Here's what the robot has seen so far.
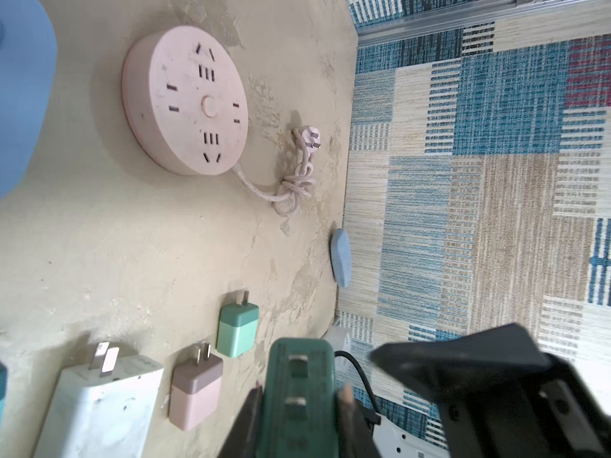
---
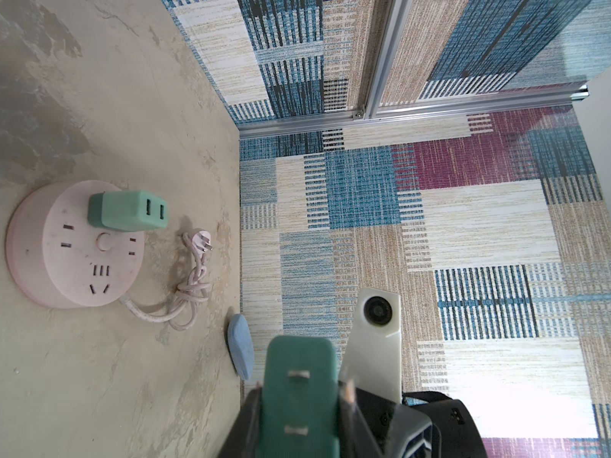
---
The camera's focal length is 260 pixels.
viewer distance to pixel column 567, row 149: 67.2 cm
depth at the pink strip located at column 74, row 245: 19.1 cm
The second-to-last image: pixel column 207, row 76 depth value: 18.8 cm
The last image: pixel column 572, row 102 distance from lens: 68.8 cm
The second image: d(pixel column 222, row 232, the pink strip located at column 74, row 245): 36.8 cm
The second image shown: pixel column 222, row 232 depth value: 55.9 cm
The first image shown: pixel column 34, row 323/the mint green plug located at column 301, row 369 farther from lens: pixel column 34, row 323
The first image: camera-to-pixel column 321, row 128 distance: 47.5 cm
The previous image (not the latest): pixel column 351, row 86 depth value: 59.5 cm
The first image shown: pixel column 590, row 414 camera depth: 11.7 cm
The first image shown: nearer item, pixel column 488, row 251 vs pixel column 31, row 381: pixel column 31, row 381
